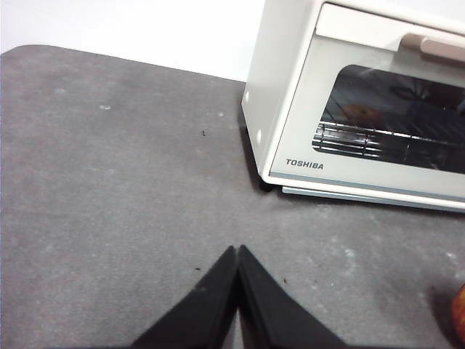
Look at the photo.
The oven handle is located 23 cm from the end effector's fingertips.
